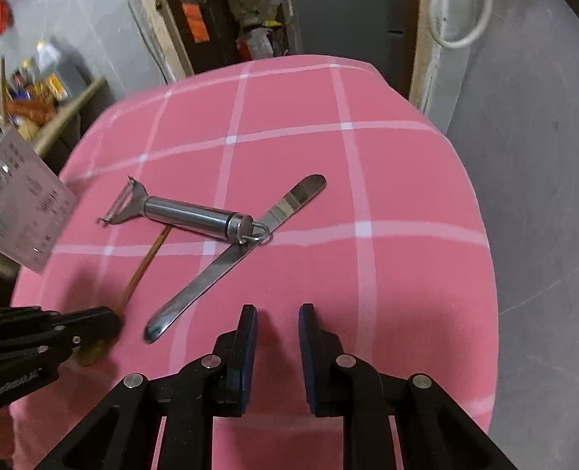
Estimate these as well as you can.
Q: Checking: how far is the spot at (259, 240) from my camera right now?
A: 15cm.
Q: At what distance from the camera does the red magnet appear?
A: Red magnet not visible.
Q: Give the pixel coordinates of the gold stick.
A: (144, 267)
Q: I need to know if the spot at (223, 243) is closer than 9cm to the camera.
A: Nope.
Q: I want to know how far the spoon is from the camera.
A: 14cm.
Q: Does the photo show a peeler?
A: Yep.
